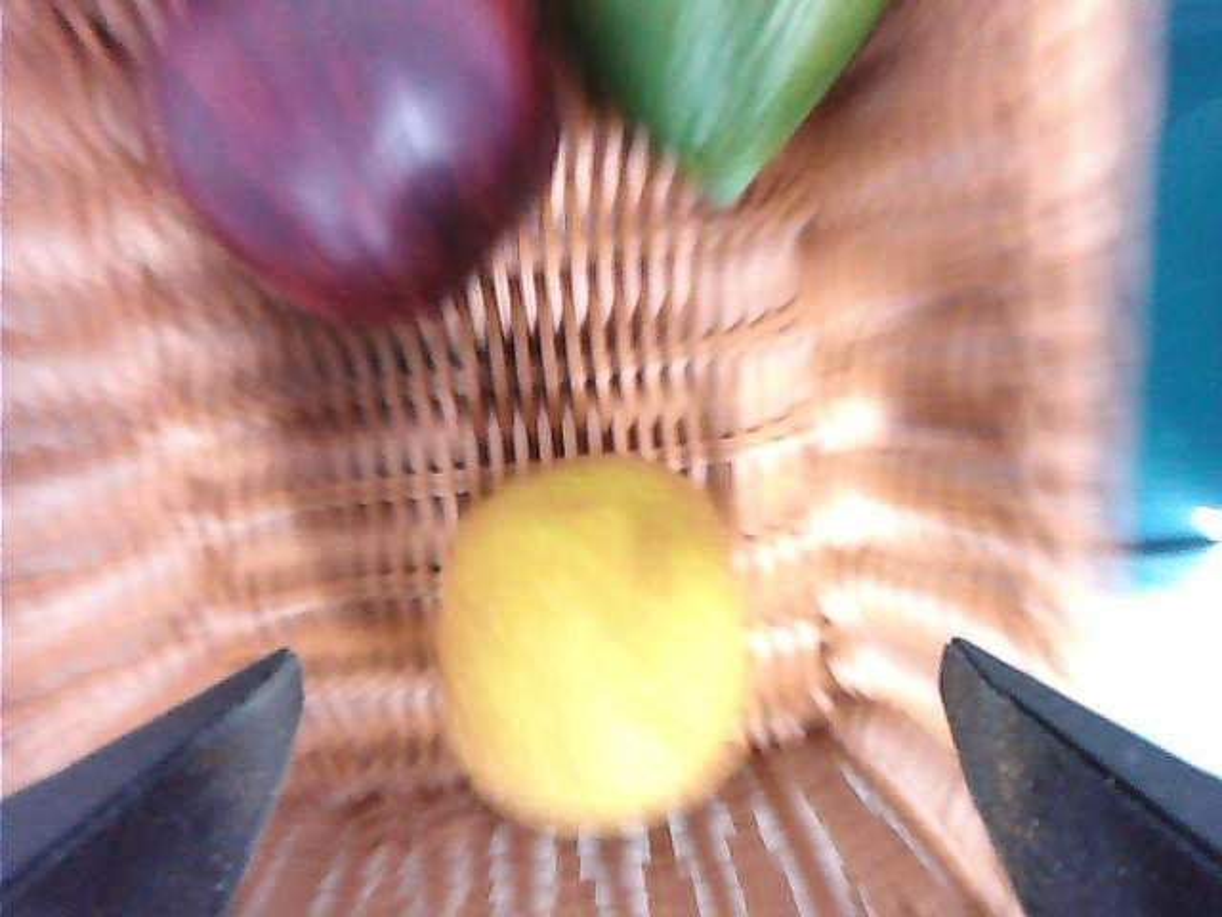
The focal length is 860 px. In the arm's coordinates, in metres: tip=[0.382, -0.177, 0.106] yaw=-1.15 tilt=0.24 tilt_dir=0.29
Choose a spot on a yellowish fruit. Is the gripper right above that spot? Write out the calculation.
Yellowish fruit: pixel (594, 640)
Spot straight below the gripper: (629, 630)
Offset right in the image ~ -0.006 m
Offset up in the image ~ -0.001 m
Image right, in the arm's axes = (cos(yaw), sin(yaw)) = (cos(-1.15), sin(-1.15)) = (0.408, -0.913)
Image up, in the arm's axes = (-sin(yaw), cos(yaw)) = (0.913, 0.408)
Move = offset right * image right + offset up * image up = -0.006 * (0.408, -0.913) + (-0.001) * (0.913, 0.408) = (-0.003, 0.005) m
Target = tip + move = (0.382, -0.177) + (-0.003, 0.005) = (0.379, -0.172) m
Distance to move = sqrt((-0.003)**2 + 0.005**2) = 0.006 m
Lined up (within 0.02 m)? 0.006 < 0.02, so yes
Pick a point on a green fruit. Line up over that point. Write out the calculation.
Green fruit: pixel (716, 65)
Spot straight below the gripper: (629, 630)
Offset right in the image ~ 0.013 m
Offset up in the image ~ 0.085 m
Image right, in the arm's axes = (cos(yaw), sin(yaw)) = (cos(-1.15), sin(-1.15)) = (0.408, -0.913)
Image up, in the arm's axes = (-sin(yaw), cos(yaw)) = (0.913, 0.408)
Move = offset right * image right + offset up * image up = 0.013 * (0.408, -0.913) + 0.085 * (0.913, 0.408) = (0.083, 0.023) m
Target = tip + move = (0.382, -0.177) + (0.083, 0.023) = (0.465, -0.154) m
Distance to move = sqrt(0.083**2 + 0.023**2) = 0.086 m
Lined up already (within 0.02 m)? 0.086 >= 0.02, so no
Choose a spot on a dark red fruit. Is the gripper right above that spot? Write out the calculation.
Dark red fruit: pixel (354, 144)
Spot straight below the gripper: (629, 630)
Offset right in the image ~ -0.035 m
Offset up in the image ~ 0.073 m
Image right, in the arm's axes = (cos(yaw), sin(yaw)) = (cos(-1.15), sin(-1.15)) = (0.408, -0.913)
Image up, in the arm's axes = (-sin(yaw), cos(yaw)) = (0.913, 0.408)
Move = offset right * image right + offset up * image up = -0.035 * (0.408, -0.913) + 0.073 * (0.913, 0.408) = (0.052, 0.062) m
Target = tip + move = (0.382, -0.177) + (0.052, 0.062) = (0.434, -0.115) m
Distance to move = sqrt(0.052**2 + 0.062**2) = 0.081 m
Lined up (within 0.02 m)? 0.081 >= 0.02, so no
